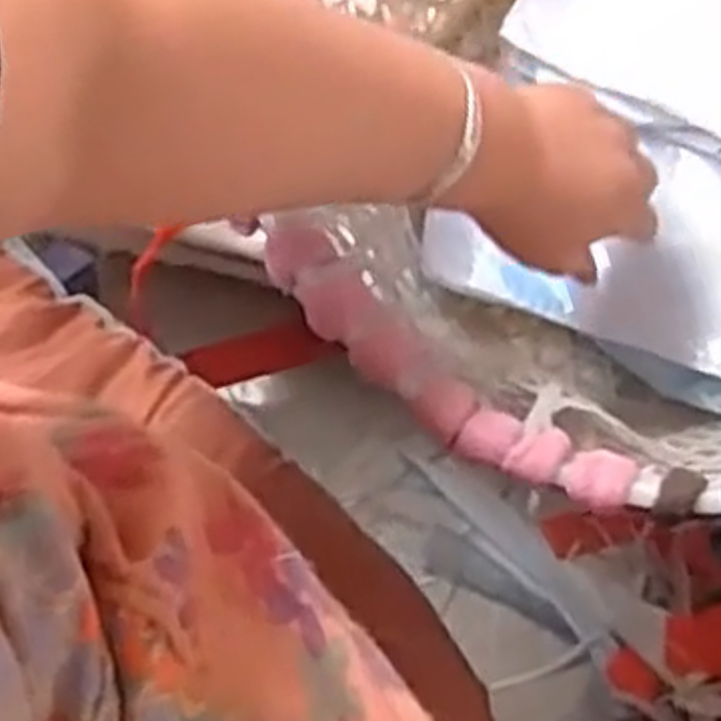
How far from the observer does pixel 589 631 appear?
37.31 inches

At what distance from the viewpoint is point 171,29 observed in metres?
0.34

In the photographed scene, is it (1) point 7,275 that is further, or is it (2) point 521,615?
(2) point 521,615

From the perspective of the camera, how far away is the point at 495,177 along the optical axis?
0.48m

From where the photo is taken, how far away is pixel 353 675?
0.37 metres

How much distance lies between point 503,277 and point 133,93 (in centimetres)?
33.8

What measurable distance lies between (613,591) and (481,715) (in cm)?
43.6

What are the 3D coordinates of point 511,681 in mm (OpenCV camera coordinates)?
(116, 241, 963)

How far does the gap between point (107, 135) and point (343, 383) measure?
2.180 ft

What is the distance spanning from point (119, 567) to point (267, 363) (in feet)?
2.14

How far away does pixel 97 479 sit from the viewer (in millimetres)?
413

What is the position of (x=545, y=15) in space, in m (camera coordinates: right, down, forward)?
(0.103, -0.194, 0.674)

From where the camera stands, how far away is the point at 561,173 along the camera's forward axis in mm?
490

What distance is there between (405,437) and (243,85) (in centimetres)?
63.8

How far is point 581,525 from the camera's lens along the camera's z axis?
3.132 ft

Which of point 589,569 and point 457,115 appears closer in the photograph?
point 457,115

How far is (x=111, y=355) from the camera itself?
0.53 metres

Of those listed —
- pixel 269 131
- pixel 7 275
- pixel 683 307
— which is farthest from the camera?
pixel 683 307

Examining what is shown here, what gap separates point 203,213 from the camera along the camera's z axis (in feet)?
1.32

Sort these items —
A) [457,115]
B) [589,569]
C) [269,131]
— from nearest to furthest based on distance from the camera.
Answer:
1. [269,131]
2. [457,115]
3. [589,569]

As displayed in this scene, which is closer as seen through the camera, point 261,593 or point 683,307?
point 261,593

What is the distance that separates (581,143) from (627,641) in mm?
529

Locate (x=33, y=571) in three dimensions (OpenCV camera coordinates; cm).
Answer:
(-8.8, 5.6, 36.3)
